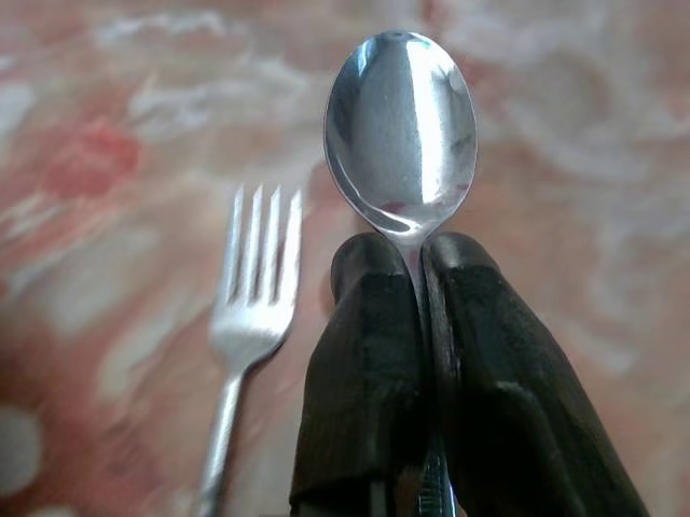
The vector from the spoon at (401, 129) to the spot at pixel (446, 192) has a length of 0.8 in.
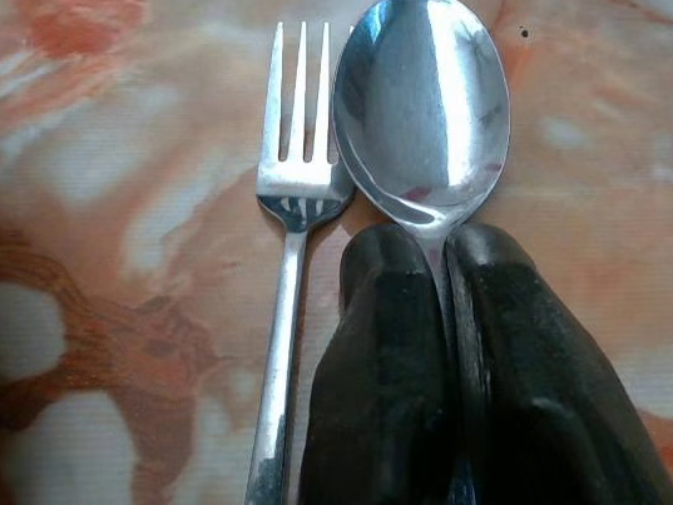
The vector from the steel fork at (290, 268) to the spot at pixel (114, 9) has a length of 4.5 in.
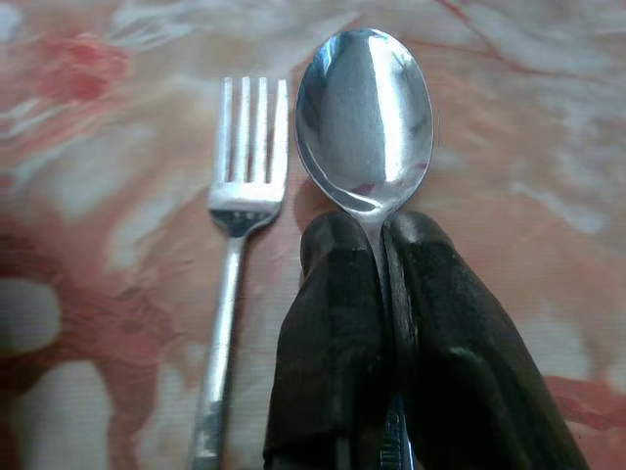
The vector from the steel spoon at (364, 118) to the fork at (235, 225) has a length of 2.0 in.
